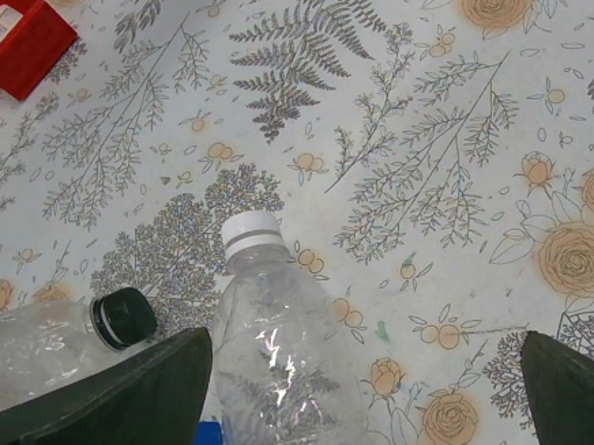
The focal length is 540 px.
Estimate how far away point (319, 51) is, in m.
0.339
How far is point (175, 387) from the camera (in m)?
0.125
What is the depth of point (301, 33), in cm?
34.5
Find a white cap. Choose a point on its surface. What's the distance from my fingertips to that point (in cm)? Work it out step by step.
Where the fingertips would meet: at (367, 344), depth ≈ 14.9 cm
White cap: at (251, 227), depth ≈ 26.3 cm
Forward = object depth − fingertip depth = 26.3 − 14.9 = 11.4 cm
Right of the fingertips ≈ -5.8 cm
Down from the fingertips ≈ -4.4 cm
Straight-line distance = √(forward² + right² + down²) = √(11.4² + (-5.8)² + (-4.4)²) = 13.5 cm
